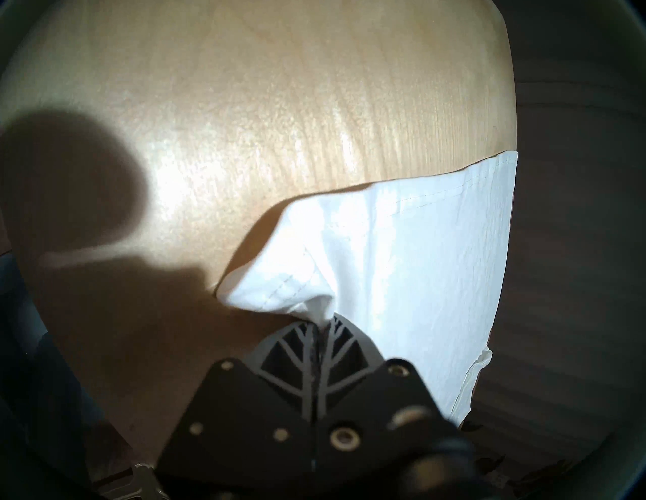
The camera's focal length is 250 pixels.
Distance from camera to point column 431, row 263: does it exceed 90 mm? yes
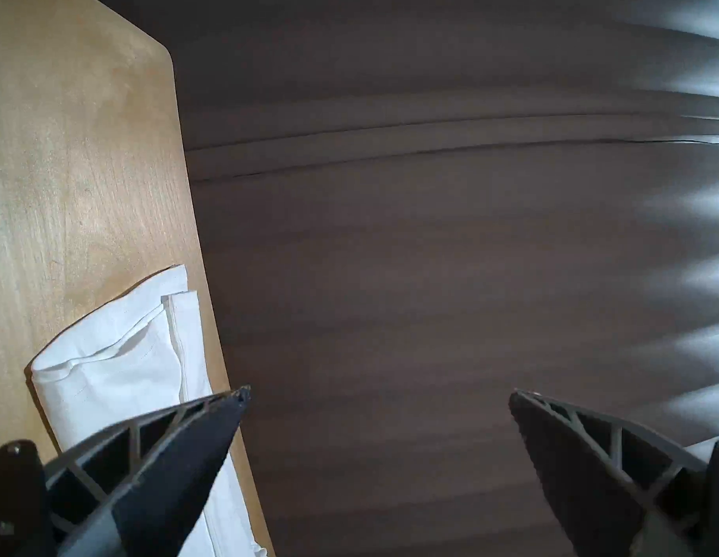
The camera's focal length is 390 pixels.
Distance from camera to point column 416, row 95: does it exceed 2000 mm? no
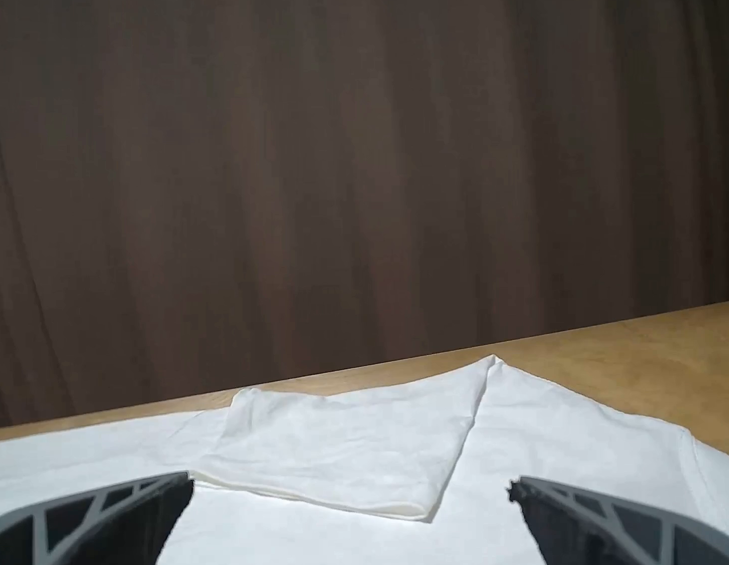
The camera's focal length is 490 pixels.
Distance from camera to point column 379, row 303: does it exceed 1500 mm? no
